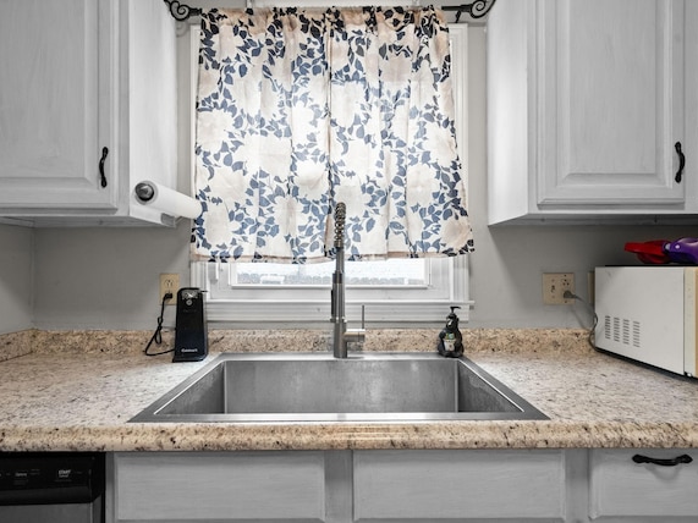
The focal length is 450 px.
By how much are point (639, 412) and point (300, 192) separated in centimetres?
118

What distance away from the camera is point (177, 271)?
65.9 inches

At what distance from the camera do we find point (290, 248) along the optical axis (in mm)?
1618

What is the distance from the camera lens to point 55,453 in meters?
0.90

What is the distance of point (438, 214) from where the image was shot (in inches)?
64.3

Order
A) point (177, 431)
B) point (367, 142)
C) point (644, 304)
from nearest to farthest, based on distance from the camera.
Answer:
point (177, 431) → point (644, 304) → point (367, 142)

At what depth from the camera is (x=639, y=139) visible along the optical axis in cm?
134

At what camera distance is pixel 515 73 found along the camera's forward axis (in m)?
1.43

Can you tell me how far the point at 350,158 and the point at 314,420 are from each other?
972 millimetres

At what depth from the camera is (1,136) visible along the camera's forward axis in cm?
125

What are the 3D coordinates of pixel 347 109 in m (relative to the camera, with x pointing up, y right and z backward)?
(0.55, -0.01, -1.61)

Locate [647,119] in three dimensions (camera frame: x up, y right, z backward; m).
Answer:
(0.42, 0.88, -1.34)

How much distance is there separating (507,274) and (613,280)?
0.34 metres

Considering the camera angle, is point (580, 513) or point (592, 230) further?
point (592, 230)

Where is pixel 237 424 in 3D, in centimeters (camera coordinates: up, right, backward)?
(-34, -23, -93)

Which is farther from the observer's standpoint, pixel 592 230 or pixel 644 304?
pixel 592 230

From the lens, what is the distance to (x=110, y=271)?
1660 mm

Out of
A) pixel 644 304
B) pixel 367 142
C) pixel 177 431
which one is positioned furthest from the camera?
pixel 367 142

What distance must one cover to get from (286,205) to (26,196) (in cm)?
78

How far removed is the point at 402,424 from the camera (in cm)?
93

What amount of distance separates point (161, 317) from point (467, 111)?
54.0 inches

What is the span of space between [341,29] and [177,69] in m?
0.63

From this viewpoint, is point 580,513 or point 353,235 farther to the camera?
point 353,235
